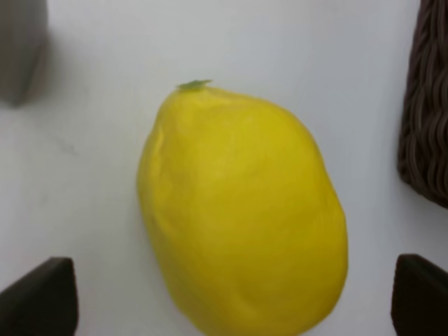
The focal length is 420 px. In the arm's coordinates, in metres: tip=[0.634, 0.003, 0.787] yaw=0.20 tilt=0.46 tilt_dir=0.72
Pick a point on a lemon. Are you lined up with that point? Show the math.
Lemon: pixel (241, 214)
Spot straight below the gripper: (240, 279)
Error right in the image ≈ 0.000 m
Error up in the image ≈ 0.019 m
Image right, in the arm's axes = (cos(yaw), sin(yaw)) = (cos(0.20), sin(0.20)) = (0.980, 0.199)
Image up, in the arm's axes = (-sin(yaw), cos(yaw)) = (-0.199, 0.980)
Move = error right · image right + error up · image up = 0.000 · (0.980, 0.199) + 0.019 · (-0.199, 0.980) = (-0.004, 0.019) m
Target = tip + move = (0.634, 0.003) + (-0.004, 0.019) = (0.630, 0.022) m
Length of the move = √((-0.004)² + 0.019²) = 0.019 m
Lined up (within 0.02 m)? 0.019 < 0.02, so yes
